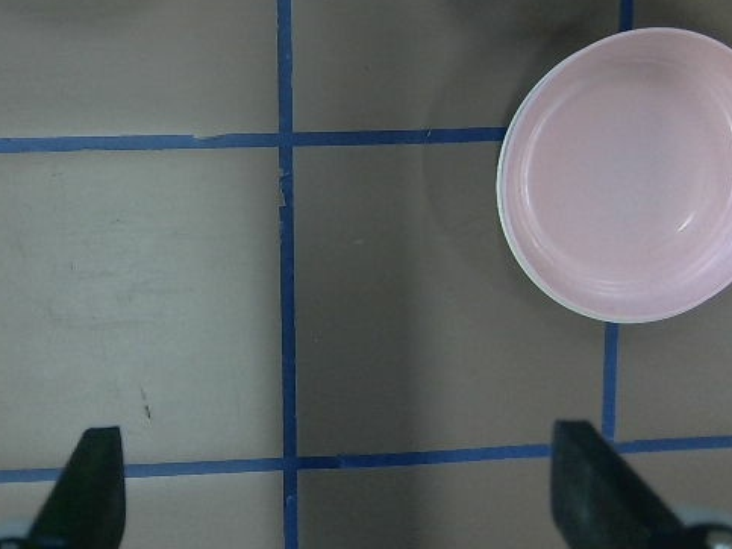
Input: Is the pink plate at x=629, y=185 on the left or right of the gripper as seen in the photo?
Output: Right for the pink plate at x=629, y=185.
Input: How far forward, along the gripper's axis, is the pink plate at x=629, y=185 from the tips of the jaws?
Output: It's 34.9 centimetres.
